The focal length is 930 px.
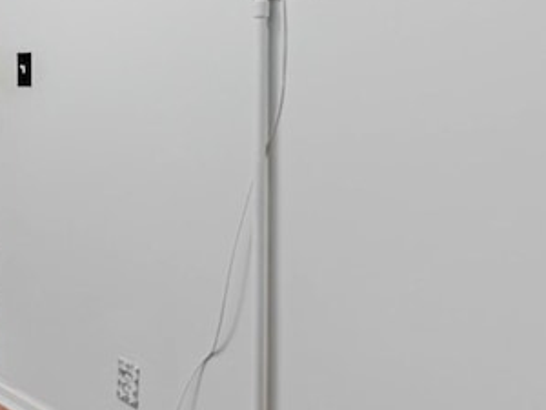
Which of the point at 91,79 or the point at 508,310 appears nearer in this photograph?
the point at 508,310

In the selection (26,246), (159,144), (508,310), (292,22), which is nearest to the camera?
(508,310)

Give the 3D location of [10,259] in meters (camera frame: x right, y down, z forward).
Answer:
(-0.94, 0.20, 3.26)

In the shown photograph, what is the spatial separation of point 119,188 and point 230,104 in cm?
56

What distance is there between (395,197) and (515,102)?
13.3 inches

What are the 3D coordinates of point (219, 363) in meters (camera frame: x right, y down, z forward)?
(-0.14, 0.41, 2.44)

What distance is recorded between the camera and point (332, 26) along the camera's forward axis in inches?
82.2

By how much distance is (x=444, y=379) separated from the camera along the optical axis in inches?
76.4

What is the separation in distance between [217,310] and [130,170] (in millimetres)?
530

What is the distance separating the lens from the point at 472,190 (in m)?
1.86

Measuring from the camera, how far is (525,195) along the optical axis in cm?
178

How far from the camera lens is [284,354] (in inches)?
89.2

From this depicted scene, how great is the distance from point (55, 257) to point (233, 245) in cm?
92

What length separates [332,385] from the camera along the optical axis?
2162mm

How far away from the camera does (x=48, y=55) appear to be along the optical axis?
3012mm

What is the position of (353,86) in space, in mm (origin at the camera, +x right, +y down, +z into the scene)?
(175, -260, 2055)

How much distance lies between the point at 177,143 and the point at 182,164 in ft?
0.21

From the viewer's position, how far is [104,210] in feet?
9.19

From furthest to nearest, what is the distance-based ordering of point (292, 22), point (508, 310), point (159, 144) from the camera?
1. point (159, 144)
2. point (292, 22)
3. point (508, 310)

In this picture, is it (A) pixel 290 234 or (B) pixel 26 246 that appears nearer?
(A) pixel 290 234

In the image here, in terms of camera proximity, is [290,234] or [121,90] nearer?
[290,234]

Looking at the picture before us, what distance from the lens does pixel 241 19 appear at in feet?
7.54

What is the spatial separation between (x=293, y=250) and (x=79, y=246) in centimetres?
97
